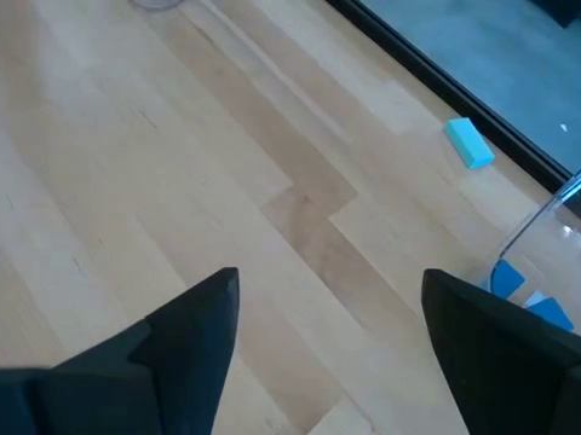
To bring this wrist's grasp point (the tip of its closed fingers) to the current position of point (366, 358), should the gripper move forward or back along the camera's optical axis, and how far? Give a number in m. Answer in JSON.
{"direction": "forward", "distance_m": 0.204}

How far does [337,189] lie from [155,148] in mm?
183

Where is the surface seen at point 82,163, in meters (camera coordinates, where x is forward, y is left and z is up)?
(0.362, 0.190, 0.049)

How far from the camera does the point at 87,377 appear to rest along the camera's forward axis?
4.0cm

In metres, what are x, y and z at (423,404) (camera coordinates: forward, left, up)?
(0.303, -0.104, -0.147)

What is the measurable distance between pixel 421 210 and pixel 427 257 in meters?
0.053

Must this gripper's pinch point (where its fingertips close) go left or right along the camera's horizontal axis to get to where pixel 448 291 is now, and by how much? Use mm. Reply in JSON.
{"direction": "right", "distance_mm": 24}

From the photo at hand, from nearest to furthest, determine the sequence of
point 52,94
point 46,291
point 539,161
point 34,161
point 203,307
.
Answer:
point 203,307
point 46,291
point 34,161
point 52,94
point 539,161

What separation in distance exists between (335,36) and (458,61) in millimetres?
1452

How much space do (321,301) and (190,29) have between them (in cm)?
36.6

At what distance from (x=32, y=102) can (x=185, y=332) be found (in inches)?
16.58

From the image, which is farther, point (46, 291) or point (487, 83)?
point (487, 83)

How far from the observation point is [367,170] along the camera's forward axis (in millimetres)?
411

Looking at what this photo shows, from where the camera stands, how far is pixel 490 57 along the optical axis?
1.768m

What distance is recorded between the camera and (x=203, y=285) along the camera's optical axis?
0.281ft

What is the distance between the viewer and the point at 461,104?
0.473 meters

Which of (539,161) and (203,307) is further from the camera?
(539,161)

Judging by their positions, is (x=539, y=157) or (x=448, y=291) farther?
(x=539, y=157)

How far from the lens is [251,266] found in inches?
13.30

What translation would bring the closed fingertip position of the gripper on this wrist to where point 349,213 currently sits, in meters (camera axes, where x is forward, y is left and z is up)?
(0.272, -0.044, 0.023)

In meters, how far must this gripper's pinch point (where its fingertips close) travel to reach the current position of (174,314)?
0.050

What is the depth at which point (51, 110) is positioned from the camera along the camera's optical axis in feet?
1.268

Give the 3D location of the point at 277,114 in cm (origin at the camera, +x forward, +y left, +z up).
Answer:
(43.1, 1.4, 11.4)

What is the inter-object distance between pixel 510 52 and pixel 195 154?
6.434ft

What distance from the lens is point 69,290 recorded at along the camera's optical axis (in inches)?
12.01

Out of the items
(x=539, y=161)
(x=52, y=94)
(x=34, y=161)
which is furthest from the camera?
(x=539, y=161)

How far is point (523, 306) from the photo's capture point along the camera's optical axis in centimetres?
35.7
